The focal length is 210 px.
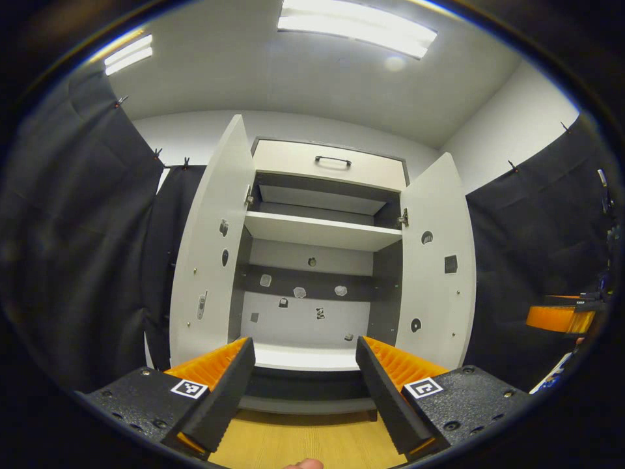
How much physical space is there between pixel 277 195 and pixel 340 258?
1.271 feet

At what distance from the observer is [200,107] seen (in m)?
1.670

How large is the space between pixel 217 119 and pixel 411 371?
2372 millimetres

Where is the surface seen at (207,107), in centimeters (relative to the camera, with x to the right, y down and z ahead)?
(-115.8, -161.6, 169.1)

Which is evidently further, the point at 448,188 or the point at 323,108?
the point at 323,108

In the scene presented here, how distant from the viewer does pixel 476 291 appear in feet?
2.572

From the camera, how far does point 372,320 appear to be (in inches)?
29.18

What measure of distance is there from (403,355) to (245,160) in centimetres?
52.5

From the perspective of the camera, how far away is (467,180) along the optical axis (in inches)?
60.61

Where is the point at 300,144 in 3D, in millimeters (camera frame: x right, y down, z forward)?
(-37, -328, 609)

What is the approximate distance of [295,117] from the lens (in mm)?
1839

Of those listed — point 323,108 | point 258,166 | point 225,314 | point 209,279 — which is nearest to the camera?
point 209,279

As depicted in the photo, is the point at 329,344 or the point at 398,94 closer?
the point at 329,344

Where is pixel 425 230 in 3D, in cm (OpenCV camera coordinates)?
(28.2, -1.1, 46.6)

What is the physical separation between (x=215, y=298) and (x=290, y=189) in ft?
1.609

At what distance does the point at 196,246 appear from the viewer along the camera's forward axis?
0.913ft

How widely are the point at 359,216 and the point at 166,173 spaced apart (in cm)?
124.3

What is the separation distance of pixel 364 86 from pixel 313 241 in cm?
179.0

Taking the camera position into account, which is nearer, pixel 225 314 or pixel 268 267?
pixel 225 314

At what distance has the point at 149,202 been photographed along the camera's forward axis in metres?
0.905

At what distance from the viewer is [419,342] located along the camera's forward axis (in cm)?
38.0

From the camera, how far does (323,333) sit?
0.773 metres

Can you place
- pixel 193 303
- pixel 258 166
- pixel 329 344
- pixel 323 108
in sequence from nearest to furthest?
pixel 193 303, pixel 258 166, pixel 329 344, pixel 323 108
